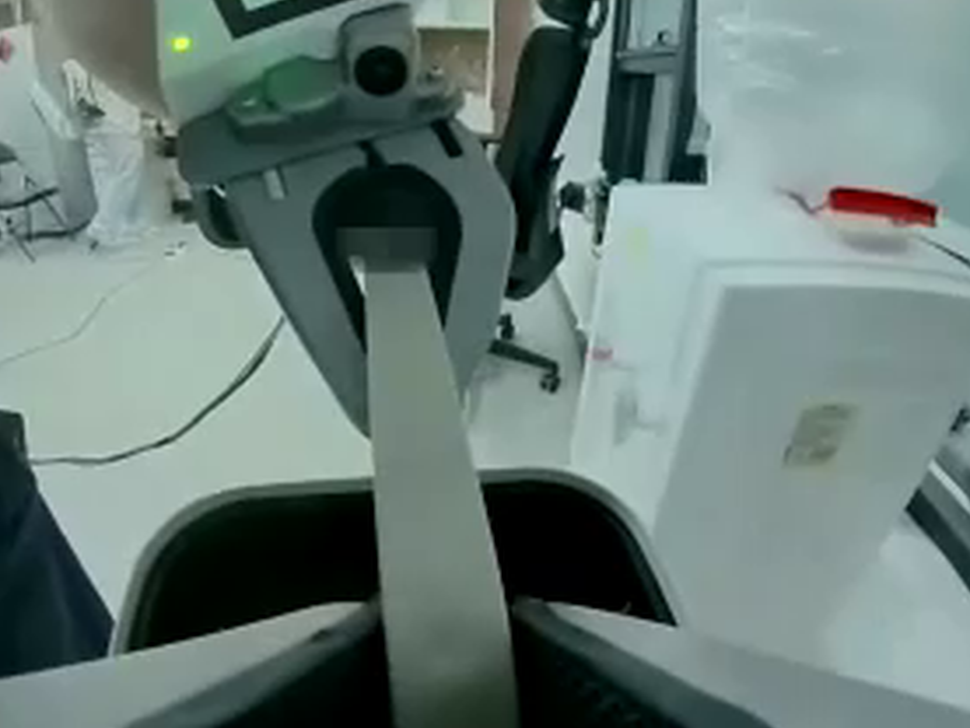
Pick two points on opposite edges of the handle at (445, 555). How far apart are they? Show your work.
True size ≈ 2.4 cm
Edge pixels: (379, 562), (494, 551)
Apparent size = sqrt((494 - 379)^2 + (562 - 551)^2) = 116 px
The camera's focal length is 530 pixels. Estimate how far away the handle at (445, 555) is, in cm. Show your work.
Depth = focal length * true size / apparent size = 530 * 2.4 / 116 = 11.0 cm
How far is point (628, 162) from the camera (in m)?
2.460
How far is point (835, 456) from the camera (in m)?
0.387
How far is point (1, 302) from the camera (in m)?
2.303
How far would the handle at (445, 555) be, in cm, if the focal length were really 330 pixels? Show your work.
Depth = focal length * true size / apparent size = 330 * 2.4 / 116 = 6.8 cm
